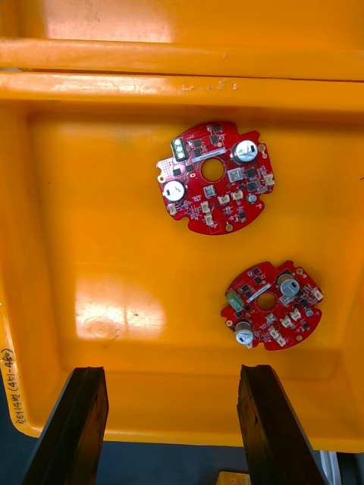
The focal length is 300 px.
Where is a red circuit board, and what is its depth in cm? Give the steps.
Position in the image: (236, 199)
Opposite edges: (161, 191), (270, 164)
Span in pixels = √((270 − 161)² + (191 − 164)²) = 112 px
Actual span ≈ 9.1 cm
Depth = focal length × actual span ÷ span in pixels = 300 × 9.1 ÷ 112 = 24.4 cm
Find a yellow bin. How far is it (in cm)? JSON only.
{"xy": [89, 248], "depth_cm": 27.9}
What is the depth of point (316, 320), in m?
0.281
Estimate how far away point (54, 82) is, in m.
0.173
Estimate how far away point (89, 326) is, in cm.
31.0
